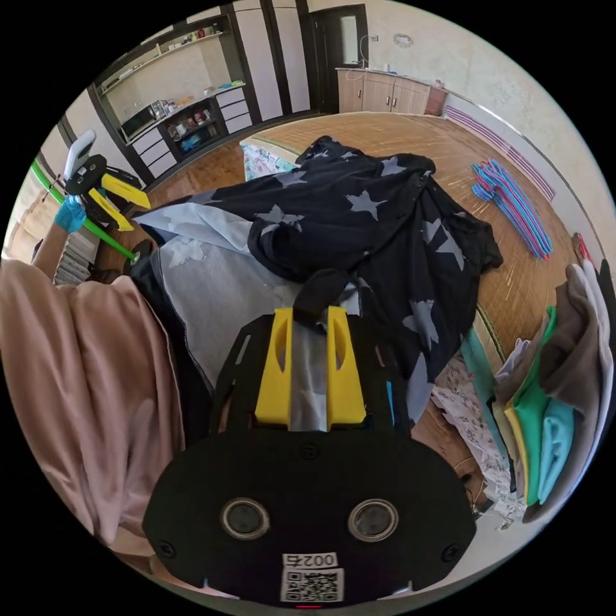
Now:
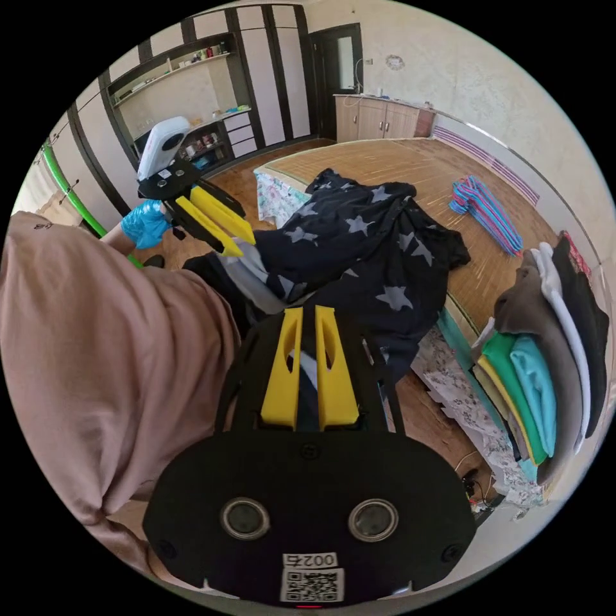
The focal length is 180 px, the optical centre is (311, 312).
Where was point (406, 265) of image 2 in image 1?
[431, 265]
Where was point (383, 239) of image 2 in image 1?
[401, 225]
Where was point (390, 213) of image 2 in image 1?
[408, 192]
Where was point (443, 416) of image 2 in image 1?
[444, 421]
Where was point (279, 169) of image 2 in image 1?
[267, 139]
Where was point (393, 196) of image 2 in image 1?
[408, 170]
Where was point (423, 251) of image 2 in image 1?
[452, 247]
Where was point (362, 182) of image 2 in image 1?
[368, 152]
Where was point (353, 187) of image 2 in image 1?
[356, 157]
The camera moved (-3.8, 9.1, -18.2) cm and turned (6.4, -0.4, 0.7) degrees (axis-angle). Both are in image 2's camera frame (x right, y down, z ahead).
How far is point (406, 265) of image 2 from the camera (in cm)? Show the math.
Match in image 1: (431, 265)
Lens distortion: too large to triangulate
Depth by eye ≈ 57.7 cm
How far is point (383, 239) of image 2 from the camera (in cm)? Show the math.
Match in image 1: (401, 225)
Lens distortion: too large to triangulate
Depth by eye ≈ 64.0 cm
